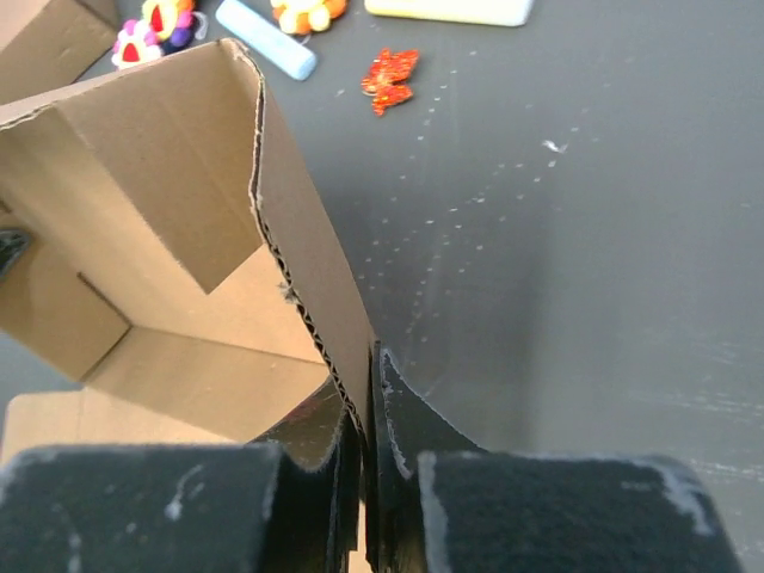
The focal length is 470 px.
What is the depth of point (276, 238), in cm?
8.8
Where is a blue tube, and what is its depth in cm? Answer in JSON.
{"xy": [299, 62], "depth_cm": 34.7}
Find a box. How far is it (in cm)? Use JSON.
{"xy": [189, 303], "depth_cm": 30.1}
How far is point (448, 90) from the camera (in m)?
0.30
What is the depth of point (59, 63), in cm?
48.3
